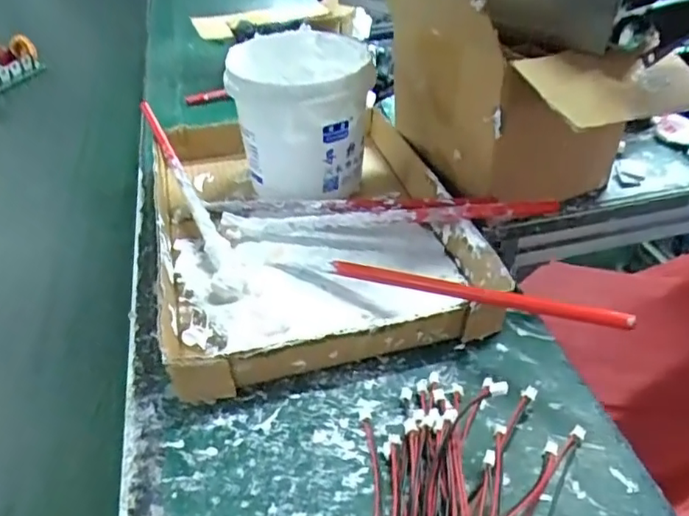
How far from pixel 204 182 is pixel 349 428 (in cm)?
32.3

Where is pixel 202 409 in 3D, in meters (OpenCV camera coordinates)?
(-0.089, 0.095, 0.367)

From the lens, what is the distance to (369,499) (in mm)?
319

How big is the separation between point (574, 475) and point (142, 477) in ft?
0.794

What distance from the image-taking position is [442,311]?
0.383 m

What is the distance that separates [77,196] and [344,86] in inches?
11.96

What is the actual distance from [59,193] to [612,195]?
0.527 meters

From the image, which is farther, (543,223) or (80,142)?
(80,142)

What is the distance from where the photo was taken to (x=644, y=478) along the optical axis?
0.321 metres

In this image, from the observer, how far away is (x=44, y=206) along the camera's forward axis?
1.905ft

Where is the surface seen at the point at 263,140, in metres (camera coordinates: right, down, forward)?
(-0.069, -0.100, 0.500)

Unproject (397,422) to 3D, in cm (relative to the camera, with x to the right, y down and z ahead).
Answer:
(3.2, 9.9, 35.4)

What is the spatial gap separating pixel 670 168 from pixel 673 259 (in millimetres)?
603

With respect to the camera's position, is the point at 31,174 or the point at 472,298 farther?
the point at 31,174

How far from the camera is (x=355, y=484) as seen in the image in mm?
325

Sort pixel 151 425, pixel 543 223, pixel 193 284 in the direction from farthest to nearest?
pixel 543 223, pixel 193 284, pixel 151 425

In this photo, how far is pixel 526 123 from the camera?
453mm

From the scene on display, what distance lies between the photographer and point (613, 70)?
0.401 metres

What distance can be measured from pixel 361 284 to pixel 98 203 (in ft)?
0.982

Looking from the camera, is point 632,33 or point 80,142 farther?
point 80,142

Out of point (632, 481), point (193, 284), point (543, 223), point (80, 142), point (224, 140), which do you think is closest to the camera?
point (632, 481)

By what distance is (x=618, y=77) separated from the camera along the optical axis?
40.3cm

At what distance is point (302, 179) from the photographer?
516mm
